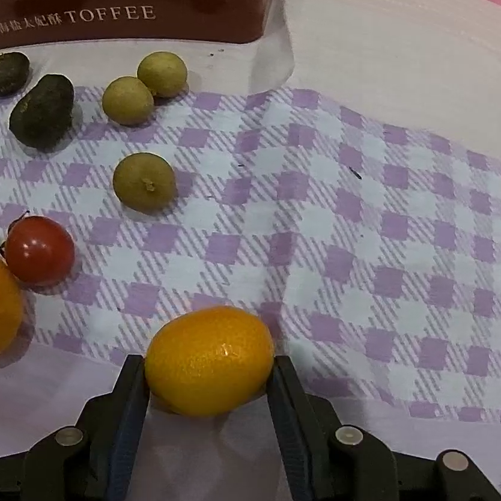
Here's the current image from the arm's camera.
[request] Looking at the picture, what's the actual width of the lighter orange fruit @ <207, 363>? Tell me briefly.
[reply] A grasp on the lighter orange fruit @ <207, 363> requires a jaw opening of about 3.9 centimeters.
